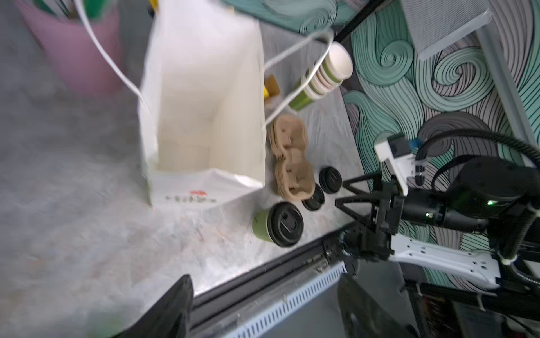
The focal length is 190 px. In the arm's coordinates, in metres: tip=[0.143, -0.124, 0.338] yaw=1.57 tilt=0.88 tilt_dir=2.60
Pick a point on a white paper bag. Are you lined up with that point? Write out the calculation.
White paper bag: at (203, 131)
Going straight down, the gripper lands at: (171, 242)
Offset right in the picture: about 0.045 m
Offset up in the picture: about 0.236 m
Picture right, in the arm's axes = (cos(yaw), sin(yaw)) = (cos(1.57), sin(1.57)) = (0.001, 1.000)
Picture up, in the arm's axes = (-sin(yaw), cos(yaw)) = (-1.000, 0.001)
Move = offset right * picture right + offset up * picture up = 0.045 * (0.001, 1.000) + 0.236 * (-1.000, 0.001) = (-0.236, 0.045) m
Goal = tip + move = (0.143, -0.124) + (-0.236, 0.045) = (-0.093, -0.079) m
Distance to move = sqrt((-0.236)^2 + 0.045^2) = 0.240 m
Lined up (within 0.02 m)? 0.240 >= 0.02, so no
